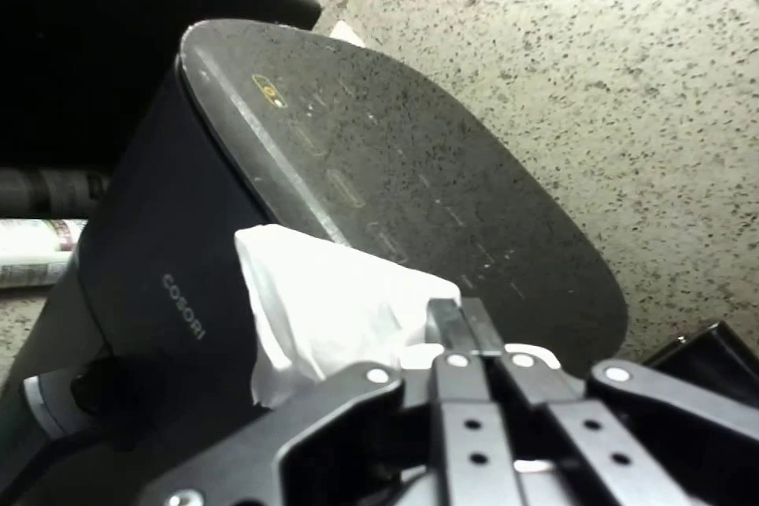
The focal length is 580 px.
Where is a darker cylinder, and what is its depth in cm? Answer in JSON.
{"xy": [31, 191], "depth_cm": 47.7}
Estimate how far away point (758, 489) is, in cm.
9.6
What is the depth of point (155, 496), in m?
0.084
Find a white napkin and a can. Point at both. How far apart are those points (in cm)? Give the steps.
White napkin: pixel (337, 299), depth ≈ 17.0 cm
Can: pixel (22, 252), depth ≈ 43.7 cm
Offset in the image plane ≈ 24.9 cm
Depth offset = 43.7 - 17.0 = 26.7 cm
Straight-line distance = sqrt(offset in the image plane^2 + depth offset^2) = sqrt(24.9^2 + 26.7^2) = 36.5 cm
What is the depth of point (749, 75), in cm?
36.0
